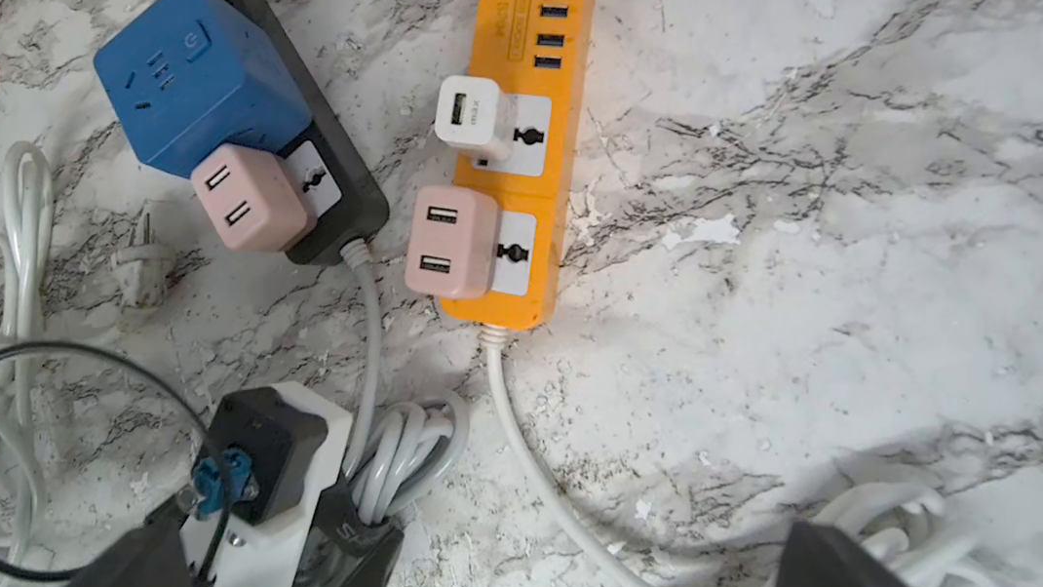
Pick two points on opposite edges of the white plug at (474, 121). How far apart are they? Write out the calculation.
Real span ≈ 2.9 cm
Edges: (470, 153), (481, 77)
Apparent span = √((481 − 470)² + (153 − 77)²) = 77 px
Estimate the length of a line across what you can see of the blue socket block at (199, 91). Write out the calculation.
Real span ≈ 6.6 cm
Edges: (148, 7), (231, 144)
Apparent span = √((231 − 148)² + (144 − 7)²) = 160 px
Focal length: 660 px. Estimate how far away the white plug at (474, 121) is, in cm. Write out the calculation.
Distance from the camera = focal length × real span ÷ apparent span = 660 × 2.9 ÷ 77 = 24.9 cm
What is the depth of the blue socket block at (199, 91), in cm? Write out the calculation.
Distance from the camera = focal length × real span ÷ apparent span = 660 × 6.6 ÷ 160 = 27.2 cm
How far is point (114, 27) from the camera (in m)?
0.41
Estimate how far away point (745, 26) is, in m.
0.30
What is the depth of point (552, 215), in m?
0.29
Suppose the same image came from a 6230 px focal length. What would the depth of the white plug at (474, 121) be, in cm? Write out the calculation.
Distance from the camera = focal length × real span ÷ apparent span = 6230 × 2.9 ÷ 77 = 234.6 cm
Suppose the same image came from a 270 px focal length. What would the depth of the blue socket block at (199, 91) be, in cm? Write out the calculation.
Distance from the camera = focal length × real span ÷ apparent span = 270 × 6.6 ÷ 160 = 11.1 cm
